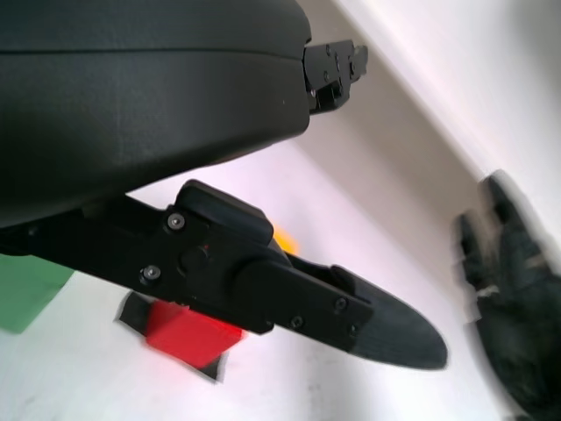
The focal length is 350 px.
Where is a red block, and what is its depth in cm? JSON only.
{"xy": [194, 344], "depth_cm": 21.9}
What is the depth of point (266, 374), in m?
0.287
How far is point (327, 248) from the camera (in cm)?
49.6
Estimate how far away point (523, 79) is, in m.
0.589
